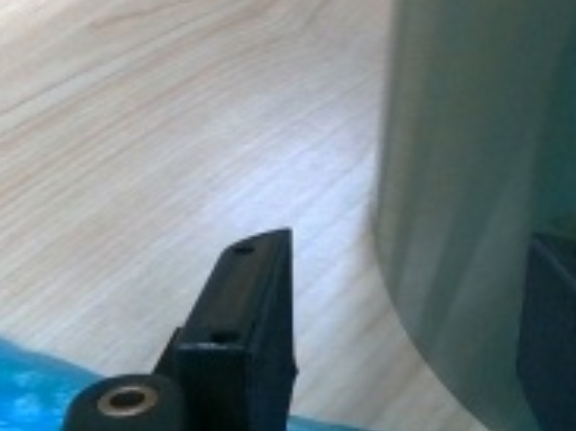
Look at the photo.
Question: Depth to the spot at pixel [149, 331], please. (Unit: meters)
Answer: 0.178

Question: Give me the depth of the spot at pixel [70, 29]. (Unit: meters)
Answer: 0.237

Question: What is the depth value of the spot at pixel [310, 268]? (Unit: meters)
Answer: 0.190

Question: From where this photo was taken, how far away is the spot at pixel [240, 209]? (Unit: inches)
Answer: 7.9

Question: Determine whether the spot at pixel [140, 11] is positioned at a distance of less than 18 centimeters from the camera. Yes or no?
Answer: no

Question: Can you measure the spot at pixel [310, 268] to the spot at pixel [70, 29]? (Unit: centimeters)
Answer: 11.7

